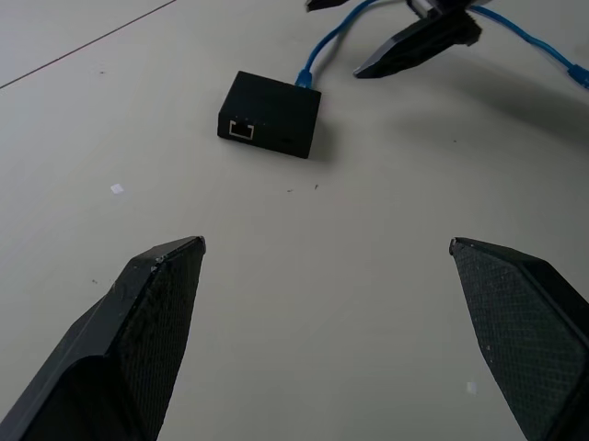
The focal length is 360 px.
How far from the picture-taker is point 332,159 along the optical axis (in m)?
0.237

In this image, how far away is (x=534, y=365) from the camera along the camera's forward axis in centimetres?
6.6

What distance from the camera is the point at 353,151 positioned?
0.799ft

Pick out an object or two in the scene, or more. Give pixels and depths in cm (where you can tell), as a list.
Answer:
- box (271, 112): 22.4 cm
- cable (314, 53)

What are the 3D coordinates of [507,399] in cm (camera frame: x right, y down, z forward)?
(4.5, 3.7, 7.5)

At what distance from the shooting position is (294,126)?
0.727 ft

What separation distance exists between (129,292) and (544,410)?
0.077 m

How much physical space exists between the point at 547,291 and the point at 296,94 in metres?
0.201

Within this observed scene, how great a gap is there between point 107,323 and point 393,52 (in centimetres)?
24.1

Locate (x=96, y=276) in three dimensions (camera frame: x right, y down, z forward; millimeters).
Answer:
(-89, 25, 163)

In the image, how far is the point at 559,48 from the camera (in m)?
0.352

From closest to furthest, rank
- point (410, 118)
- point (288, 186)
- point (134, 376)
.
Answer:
point (134, 376) → point (288, 186) → point (410, 118)

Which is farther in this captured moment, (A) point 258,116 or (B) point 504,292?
(A) point 258,116

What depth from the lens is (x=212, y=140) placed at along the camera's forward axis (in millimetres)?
228

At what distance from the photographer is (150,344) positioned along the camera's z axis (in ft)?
0.219

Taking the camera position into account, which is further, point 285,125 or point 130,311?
point 285,125

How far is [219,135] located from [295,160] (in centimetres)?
5.0

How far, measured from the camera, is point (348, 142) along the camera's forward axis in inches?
9.73
